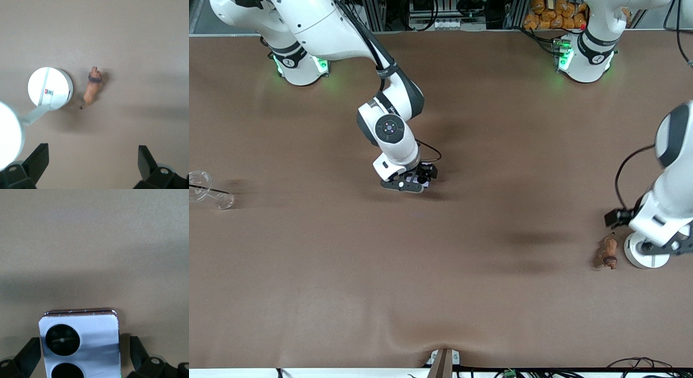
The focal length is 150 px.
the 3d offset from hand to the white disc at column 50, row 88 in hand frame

Approximately 135 mm to the left, 62 mm up and 259 mm forward.

